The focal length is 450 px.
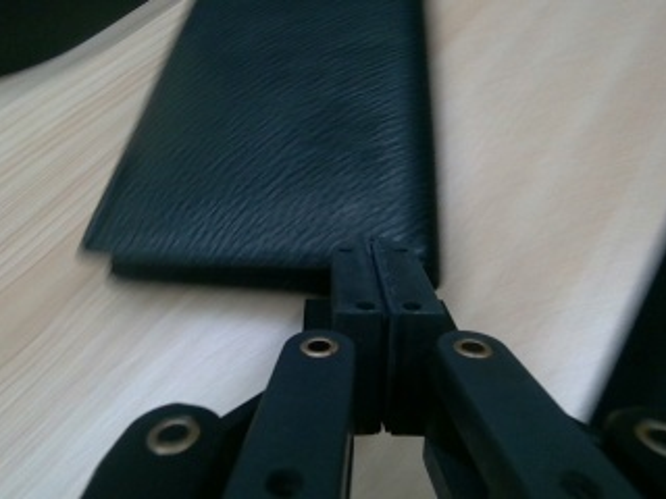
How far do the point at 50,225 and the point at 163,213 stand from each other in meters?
0.054

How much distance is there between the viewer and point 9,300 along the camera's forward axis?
130 mm

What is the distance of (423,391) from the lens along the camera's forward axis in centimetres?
7.8

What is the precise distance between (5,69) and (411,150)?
176mm

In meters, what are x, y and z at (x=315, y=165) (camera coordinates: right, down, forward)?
(-0.005, -0.024, 0.126)

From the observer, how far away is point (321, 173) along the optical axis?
12.4cm

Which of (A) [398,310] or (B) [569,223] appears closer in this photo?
(A) [398,310]

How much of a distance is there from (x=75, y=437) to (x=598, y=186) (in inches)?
6.33

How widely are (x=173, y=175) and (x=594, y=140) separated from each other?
0.133 meters

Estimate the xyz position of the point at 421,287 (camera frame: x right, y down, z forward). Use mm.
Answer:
(17, 7, 85)

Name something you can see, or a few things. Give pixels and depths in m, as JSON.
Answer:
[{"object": "wallet", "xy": [279, 134], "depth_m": 0.137}]

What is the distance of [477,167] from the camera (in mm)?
145

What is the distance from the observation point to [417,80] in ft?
0.508

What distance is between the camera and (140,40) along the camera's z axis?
0.641 feet

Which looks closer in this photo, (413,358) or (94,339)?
(413,358)

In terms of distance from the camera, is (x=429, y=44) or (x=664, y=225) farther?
(x=429, y=44)

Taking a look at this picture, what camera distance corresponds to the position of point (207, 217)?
115mm

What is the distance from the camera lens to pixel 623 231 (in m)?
0.129
